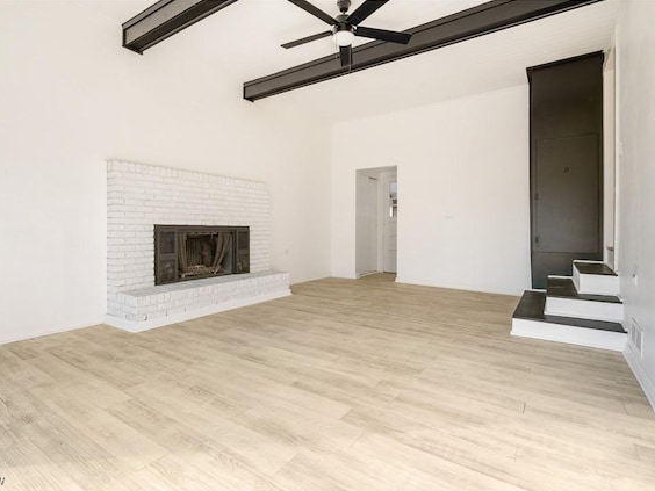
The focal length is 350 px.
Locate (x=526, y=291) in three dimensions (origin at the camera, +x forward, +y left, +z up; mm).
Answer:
(4746, -2613, -611)

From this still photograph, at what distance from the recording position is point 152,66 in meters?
4.10

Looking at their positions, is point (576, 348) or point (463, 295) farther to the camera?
point (463, 295)

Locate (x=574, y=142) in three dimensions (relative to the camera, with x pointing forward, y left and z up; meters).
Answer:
(4.58, -3.10, 1.30)

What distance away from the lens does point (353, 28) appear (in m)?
3.22

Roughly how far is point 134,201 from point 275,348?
2381mm

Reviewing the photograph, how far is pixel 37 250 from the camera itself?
3152 mm

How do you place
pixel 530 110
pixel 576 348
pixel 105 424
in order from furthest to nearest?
pixel 530 110
pixel 576 348
pixel 105 424

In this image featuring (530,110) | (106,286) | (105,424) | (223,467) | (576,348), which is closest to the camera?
(223,467)

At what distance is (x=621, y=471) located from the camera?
1501 millimetres

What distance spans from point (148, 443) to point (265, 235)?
4.28 m

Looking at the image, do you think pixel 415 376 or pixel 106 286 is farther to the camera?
pixel 106 286

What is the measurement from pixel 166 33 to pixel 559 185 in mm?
4949

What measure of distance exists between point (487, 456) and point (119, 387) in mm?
2105

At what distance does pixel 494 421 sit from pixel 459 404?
8.3 inches

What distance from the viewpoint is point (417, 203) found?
6.52 m

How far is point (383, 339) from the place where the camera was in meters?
3.23

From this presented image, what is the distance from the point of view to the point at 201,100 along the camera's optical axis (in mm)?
4727

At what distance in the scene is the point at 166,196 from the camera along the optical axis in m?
4.18

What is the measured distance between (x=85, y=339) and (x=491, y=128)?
6.18m

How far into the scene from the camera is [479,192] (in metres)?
5.92

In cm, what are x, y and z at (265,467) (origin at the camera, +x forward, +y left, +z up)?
(146, 26, -93)

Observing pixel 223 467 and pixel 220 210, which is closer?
pixel 223 467
